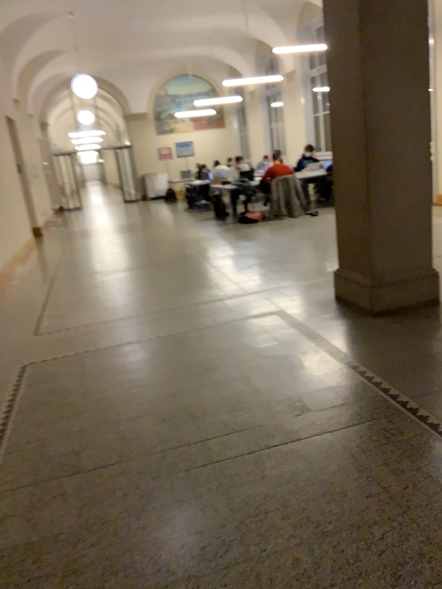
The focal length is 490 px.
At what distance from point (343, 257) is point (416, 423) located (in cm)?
203

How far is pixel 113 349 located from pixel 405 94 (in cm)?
288

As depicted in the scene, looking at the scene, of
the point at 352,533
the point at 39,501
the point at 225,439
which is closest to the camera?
the point at 352,533

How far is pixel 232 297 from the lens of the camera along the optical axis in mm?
4781

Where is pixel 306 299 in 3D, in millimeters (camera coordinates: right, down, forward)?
(773, 99, 4422)

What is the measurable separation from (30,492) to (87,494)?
0.95 ft

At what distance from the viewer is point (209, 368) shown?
3301 millimetres

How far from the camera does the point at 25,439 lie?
270 centimetres

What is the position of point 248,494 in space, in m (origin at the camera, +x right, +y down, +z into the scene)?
(0.12, 0.85, 2.04)

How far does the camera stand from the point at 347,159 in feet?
12.3

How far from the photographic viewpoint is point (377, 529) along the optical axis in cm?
176

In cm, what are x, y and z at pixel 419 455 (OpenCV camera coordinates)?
(86, 72, 213)

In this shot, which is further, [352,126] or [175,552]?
[352,126]

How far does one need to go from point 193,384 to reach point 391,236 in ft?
6.24

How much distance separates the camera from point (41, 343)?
419 cm

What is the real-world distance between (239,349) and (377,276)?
4.09 feet

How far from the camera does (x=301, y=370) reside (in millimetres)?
3088

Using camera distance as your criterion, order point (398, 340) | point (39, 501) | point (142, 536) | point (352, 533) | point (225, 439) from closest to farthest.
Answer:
point (352, 533) < point (142, 536) < point (39, 501) < point (225, 439) < point (398, 340)

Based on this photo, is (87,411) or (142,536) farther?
(87,411)

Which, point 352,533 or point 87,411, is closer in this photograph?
point 352,533

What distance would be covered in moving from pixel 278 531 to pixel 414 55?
3251mm

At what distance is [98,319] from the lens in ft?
15.1

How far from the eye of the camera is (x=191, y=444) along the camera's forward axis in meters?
2.44
